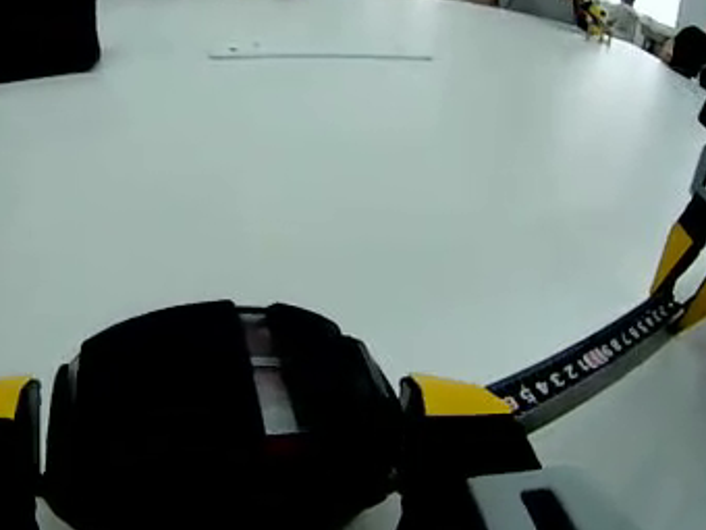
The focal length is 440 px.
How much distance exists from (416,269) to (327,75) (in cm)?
28.4

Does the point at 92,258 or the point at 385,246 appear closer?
the point at 92,258

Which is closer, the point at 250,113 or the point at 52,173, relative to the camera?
the point at 52,173

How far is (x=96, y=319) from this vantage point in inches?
6.62

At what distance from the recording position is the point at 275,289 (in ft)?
0.673

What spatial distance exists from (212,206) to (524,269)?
0.188m

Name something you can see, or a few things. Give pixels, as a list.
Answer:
- black case (212, 433)

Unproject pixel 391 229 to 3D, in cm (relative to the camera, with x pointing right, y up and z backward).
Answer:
(2.3, 2.0, -25.7)

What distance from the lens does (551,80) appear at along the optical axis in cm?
59.0

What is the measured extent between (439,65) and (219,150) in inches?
14.28

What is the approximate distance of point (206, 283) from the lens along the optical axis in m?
0.199

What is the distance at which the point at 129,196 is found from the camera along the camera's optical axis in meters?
0.233

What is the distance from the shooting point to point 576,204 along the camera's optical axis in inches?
12.50

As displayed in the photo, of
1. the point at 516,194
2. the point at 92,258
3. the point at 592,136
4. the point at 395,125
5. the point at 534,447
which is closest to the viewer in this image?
the point at 534,447

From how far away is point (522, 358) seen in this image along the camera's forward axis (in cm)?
20.2

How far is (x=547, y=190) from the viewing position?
0.327m

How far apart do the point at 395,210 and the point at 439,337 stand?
95 mm

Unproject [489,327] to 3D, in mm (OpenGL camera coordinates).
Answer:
(69, -33, -213)
